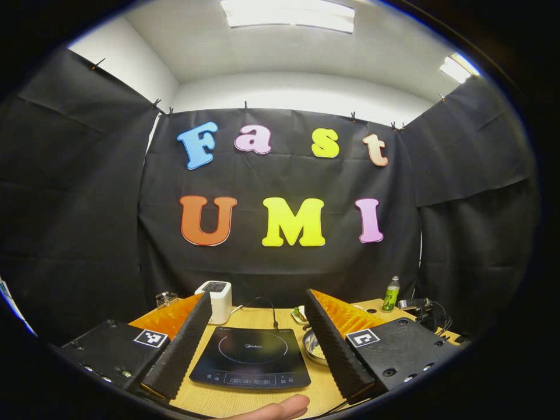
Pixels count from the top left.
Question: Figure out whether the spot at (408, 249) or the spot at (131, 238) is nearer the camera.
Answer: The closer one is the spot at (131, 238).

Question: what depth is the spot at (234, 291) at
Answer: That's 86.1 centimeters.

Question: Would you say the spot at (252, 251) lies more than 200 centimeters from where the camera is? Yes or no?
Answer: No.

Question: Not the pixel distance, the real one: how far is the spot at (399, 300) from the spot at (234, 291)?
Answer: About 96.4 centimeters, straight-line.

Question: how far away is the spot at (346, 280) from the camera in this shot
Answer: It's 92.2 centimeters away.

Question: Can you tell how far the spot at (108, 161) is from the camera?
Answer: Approximately 60.9 centimeters.

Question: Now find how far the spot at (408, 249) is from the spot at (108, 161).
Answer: roughly 184.1 centimeters

